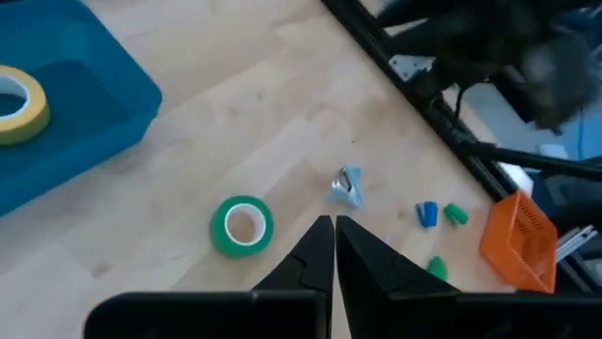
**Say the depth of the spot at (520,269). [inches] Return JSON.**
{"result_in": 19.1}

**Say the depth of the spot at (467,118). [inches] Return JSON.**
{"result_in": 26.0}

**Say the depth of the spot at (118,18). [inches] Return JSON.**
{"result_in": 13.8}

**Say the depth of the spot at (384,250). [inches] Return JSON.**
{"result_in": 3.1}

**Say the depth of the spot at (266,83). [inches] Return JSON.**
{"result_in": 16.7}

**Say the depth of the spot at (235,227). [inches] Return JSON.**
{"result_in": 12.7}

